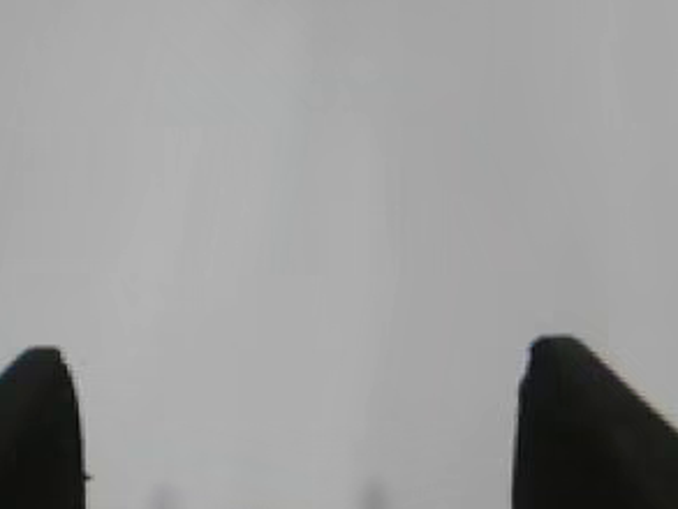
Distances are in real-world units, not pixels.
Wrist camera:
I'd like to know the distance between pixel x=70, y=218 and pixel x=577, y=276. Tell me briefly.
Roughly 0.150 meters.

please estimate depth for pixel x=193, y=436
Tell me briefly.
Depth: 0.300 meters.

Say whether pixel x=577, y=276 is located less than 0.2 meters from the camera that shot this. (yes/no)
no

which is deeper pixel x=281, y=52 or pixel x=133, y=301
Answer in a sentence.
Pixel x=281, y=52 is farther.

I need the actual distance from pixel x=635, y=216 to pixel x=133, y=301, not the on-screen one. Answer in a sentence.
It comes to 0.152 meters.

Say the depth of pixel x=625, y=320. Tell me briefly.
0.327 meters or so.

